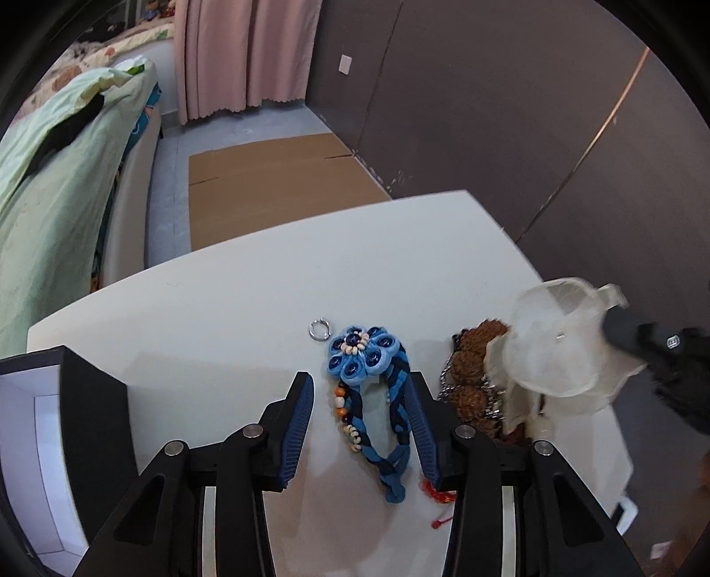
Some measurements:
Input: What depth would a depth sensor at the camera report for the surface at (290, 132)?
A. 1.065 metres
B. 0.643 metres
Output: A
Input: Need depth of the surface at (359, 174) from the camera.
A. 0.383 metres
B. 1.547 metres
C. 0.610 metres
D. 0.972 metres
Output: D
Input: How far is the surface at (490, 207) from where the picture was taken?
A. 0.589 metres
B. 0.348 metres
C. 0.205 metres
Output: A
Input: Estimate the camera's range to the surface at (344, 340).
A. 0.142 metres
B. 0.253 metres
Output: A
